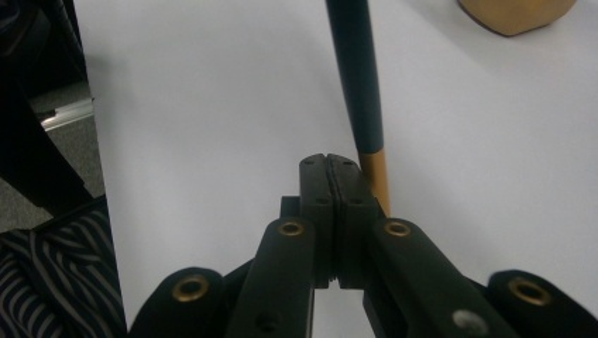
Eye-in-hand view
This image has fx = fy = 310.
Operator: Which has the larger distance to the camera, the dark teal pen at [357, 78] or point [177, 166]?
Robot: point [177, 166]
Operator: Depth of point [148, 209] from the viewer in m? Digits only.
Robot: 0.178
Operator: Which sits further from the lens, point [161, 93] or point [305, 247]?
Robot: point [161, 93]
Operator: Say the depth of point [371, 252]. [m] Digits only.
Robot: 0.072
